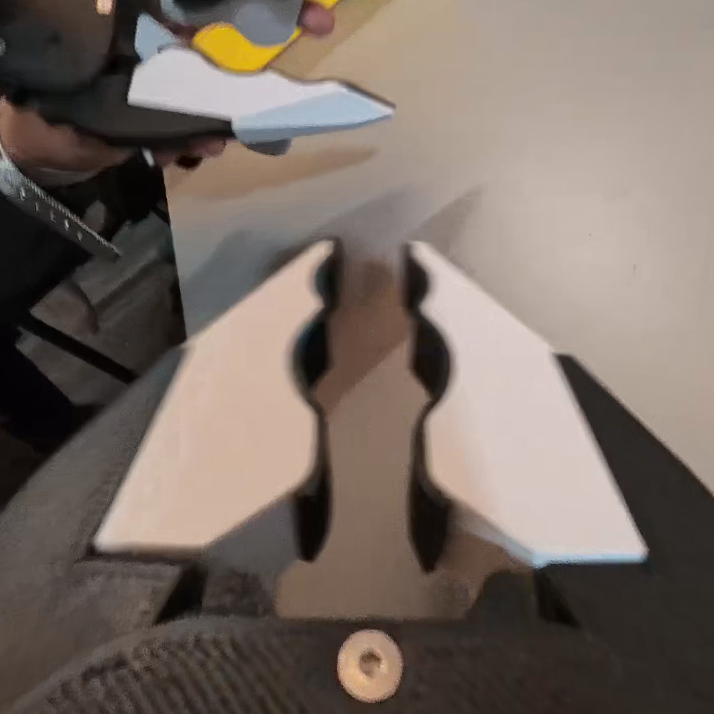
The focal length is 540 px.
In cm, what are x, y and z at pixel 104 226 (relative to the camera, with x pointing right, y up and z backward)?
(-17.3, 9.1, -36.9)

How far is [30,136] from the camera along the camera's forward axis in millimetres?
242

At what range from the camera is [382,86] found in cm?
32.6

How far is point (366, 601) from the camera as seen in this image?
0.567ft

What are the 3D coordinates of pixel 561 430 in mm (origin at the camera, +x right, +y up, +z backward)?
(30, -10, -80)

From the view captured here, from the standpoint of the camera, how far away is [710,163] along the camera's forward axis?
7.03 inches

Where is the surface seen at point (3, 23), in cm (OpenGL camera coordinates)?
(-13.2, 12.6, -19.3)

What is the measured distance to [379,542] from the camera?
17.9cm

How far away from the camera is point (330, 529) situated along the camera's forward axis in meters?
0.191

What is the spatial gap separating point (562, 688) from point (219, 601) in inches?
1.37

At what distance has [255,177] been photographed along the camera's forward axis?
0.351 metres

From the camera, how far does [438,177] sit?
25.3 centimetres

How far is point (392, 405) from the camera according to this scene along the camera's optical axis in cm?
20.2

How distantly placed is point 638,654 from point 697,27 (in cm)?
25.8
